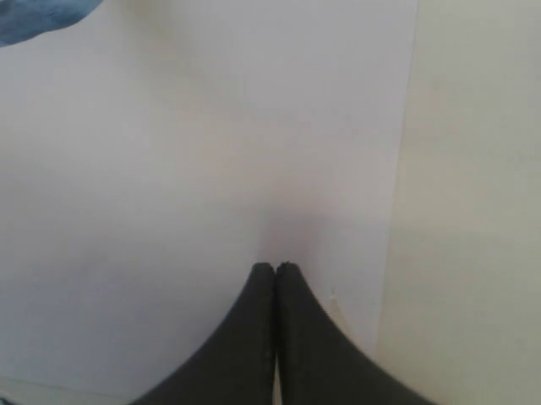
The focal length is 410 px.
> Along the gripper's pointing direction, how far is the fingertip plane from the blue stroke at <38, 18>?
65 mm
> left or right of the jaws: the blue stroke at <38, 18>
Left
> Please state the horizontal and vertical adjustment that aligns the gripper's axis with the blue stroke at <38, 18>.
Left by 86 mm, then up by 75 mm
